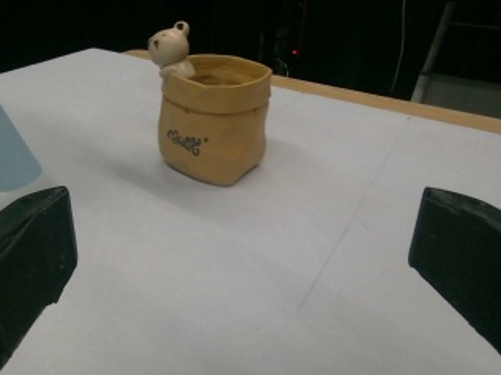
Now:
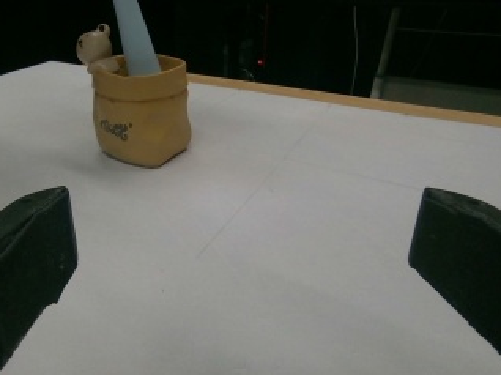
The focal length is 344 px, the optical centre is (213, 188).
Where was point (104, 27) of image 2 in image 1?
[183, 26]
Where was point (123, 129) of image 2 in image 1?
[196, 143]
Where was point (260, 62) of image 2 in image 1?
[295, 52]
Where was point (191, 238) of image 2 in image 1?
[284, 286]
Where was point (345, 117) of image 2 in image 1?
[431, 134]
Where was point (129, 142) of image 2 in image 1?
[201, 157]
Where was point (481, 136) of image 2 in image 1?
out of view
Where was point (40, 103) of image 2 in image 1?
[87, 97]
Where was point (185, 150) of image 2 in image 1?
[256, 166]
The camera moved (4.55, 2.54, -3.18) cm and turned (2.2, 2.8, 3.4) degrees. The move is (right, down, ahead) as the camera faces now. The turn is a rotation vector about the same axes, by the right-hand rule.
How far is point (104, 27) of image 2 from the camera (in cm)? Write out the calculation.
In image 1: (183, 26)
Lens distortion: small
With the camera's turn undone = (183, 26) rotated by (-2.2, -2.8, -3.4) degrees = (158, 43)
Parallax in x = 158 - 104 = 54 px
Pixels from centre = 158 - 213 = -55 px
Depth = (focal length * move right - pixels from centre * move ahead) / parallax = (344 * 4.55 - (-55) * (-3.18)) / 54 = (1565.2 - 174.9) / 54 = 1390.3 / 54 = 25.7 cm
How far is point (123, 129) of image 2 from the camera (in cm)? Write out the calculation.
In image 1: (196, 143)
Lens distortion: small
With the camera's turn undone = (196, 143) rotated by (-2.2, -2.8, -3.4) degrees = (177, 158)
Parallax in x = 177 - 123 = 54 px
Pixels from centre = 177 - 213 = -36 px
Depth = (focal length * move right - pixels from centre * move ahead) / parallax = (344 * 4.55 - (-36) * (-3.18)) / 54 = (1565.2 - 114.48) / 54 = 1450.72 / 54 = 26.9 cm
